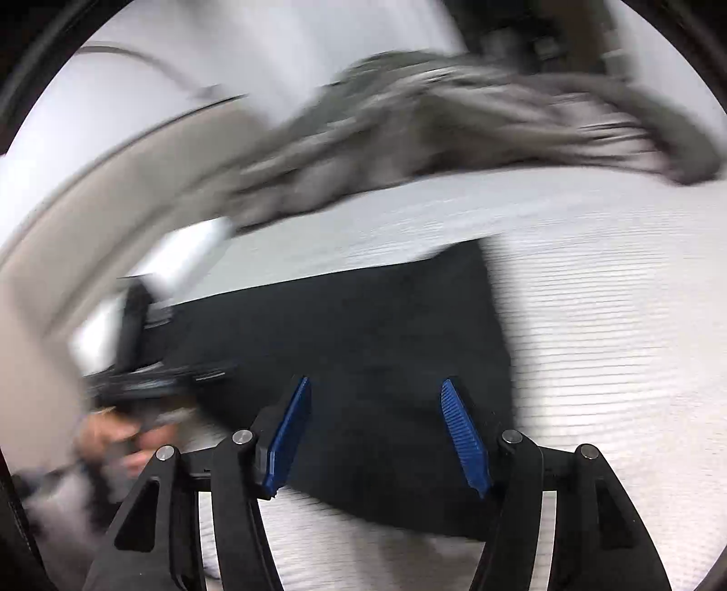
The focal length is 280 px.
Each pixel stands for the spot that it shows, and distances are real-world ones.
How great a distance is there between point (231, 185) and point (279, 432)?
2.552 ft

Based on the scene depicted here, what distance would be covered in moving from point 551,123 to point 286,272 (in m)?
0.60

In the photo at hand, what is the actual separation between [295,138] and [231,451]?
0.67 metres

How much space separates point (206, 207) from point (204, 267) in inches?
8.31

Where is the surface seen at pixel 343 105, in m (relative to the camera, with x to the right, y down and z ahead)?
(-0.068, -0.449, 0.492)

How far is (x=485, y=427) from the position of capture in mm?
80

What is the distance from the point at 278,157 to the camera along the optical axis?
22.46 inches

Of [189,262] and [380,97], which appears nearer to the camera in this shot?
[380,97]

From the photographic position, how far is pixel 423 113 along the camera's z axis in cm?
45.9

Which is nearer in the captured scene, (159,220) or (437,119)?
(437,119)

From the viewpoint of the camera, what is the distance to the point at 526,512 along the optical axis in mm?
44

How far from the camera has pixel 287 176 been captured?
62.2 cm

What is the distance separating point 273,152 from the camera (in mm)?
572

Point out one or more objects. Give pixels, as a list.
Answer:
- white ribbed mattress [613, 318]

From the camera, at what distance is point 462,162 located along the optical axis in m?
0.55

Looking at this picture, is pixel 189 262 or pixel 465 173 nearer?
pixel 465 173

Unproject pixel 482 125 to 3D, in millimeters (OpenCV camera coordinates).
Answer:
(215, -368, 441)

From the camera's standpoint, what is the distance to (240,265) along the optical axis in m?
0.65
